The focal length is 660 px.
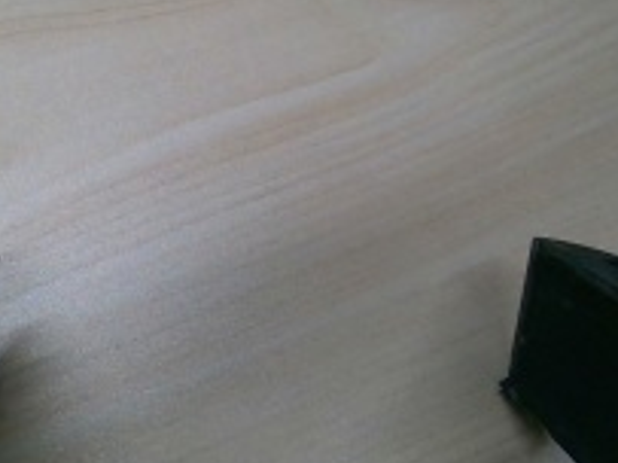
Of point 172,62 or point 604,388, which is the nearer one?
point 604,388

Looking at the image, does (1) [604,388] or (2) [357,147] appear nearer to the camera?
(1) [604,388]

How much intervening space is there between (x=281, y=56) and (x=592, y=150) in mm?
61

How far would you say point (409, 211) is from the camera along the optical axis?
12.1cm

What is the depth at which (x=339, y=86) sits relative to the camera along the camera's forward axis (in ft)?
0.436

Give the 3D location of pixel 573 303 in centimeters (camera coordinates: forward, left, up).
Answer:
(8.7, -3.2, -0.9)

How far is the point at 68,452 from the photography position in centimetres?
9.2

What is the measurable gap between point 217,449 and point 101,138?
6.0 cm

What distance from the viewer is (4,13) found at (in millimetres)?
131

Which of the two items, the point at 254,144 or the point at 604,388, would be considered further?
the point at 254,144

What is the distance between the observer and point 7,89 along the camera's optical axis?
0.399 feet

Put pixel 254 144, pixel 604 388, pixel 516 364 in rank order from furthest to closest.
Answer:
pixel 254 144 > pixel 516 364 > pixel 604 388

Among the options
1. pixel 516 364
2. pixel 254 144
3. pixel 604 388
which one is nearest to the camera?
pixel 604 388

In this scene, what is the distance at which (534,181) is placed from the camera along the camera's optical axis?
12.8cm

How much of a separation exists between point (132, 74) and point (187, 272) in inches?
1.77

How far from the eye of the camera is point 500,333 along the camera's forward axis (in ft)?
0.368

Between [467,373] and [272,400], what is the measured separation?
3.1cm

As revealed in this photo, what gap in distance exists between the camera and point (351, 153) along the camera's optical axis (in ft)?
0.412

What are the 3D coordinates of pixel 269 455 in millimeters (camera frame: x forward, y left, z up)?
(96, 6, -33)

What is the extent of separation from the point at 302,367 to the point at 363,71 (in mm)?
63

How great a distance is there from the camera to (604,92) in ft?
0.462

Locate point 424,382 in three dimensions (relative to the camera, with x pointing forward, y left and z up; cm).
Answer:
(10.6, -1.7, -2.3)

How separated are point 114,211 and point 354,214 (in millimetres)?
42
